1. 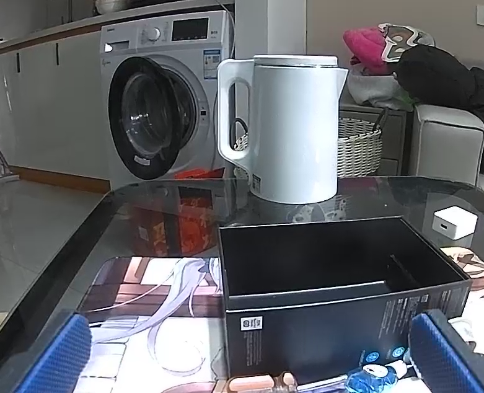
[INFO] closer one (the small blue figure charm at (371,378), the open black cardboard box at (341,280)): The small blue figure charm
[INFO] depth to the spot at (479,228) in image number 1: 18.8 in
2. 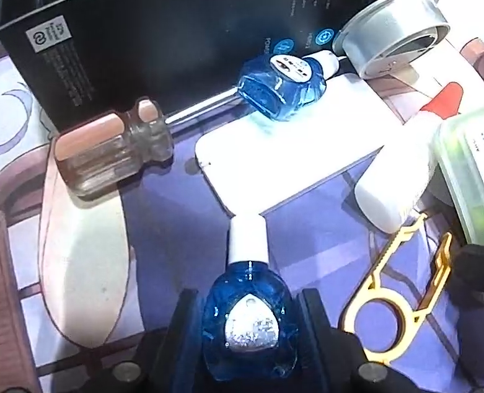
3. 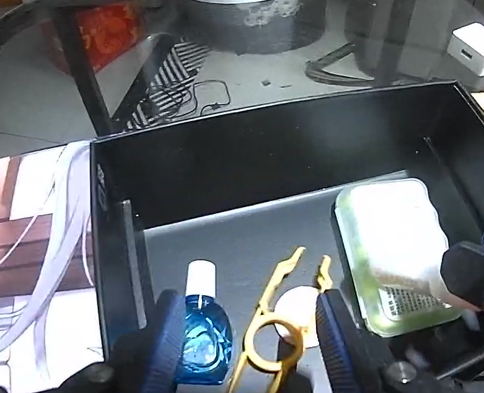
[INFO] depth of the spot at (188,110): 10.2 in
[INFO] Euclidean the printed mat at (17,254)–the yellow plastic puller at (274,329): 5.9 in
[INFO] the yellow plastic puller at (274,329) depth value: 6.6 in
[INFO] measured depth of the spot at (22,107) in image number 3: 10.8 in
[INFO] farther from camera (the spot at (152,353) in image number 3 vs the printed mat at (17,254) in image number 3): The printed mat at (17,254) in image number 3
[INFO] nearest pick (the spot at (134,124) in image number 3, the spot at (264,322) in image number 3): The spot at (264,322) in image number 3
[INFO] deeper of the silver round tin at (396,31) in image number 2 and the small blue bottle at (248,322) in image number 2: The silver round tin
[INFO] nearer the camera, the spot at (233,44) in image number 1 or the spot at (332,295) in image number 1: The spot at (332,295) in image number 1
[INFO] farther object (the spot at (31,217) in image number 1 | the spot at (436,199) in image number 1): The spot at (31,217) in image number 1
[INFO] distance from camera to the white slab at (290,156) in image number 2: 5.9 in
